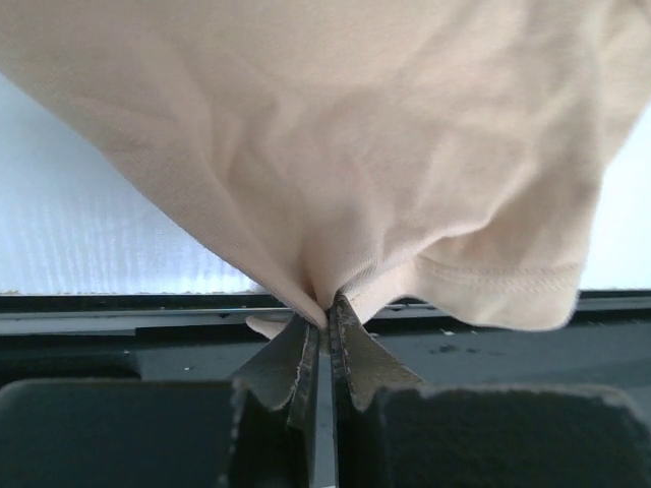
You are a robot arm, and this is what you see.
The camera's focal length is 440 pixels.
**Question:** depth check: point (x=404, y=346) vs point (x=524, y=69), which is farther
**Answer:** point (x=404, y=346)

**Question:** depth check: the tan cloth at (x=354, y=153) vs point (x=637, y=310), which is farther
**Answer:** point (x=637, y=310)

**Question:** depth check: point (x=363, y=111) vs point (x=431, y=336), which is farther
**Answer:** point (x=431, y=336)

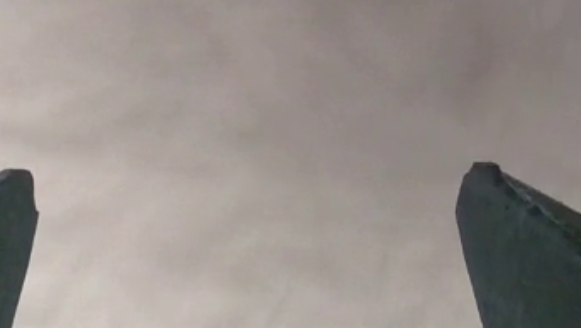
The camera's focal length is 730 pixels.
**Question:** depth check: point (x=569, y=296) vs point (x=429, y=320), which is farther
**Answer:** point (x=429, y=320)

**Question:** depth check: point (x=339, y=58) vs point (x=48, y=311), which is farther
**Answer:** point (x=48, y=311)

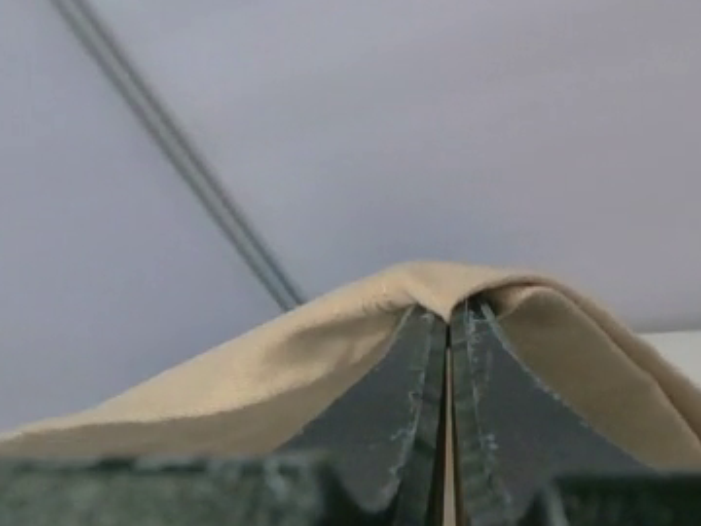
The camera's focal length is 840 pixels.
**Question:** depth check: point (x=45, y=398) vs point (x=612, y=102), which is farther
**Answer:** point (x=45, y=398)

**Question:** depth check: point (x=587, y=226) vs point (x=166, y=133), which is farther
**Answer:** point (x=166, y=133)

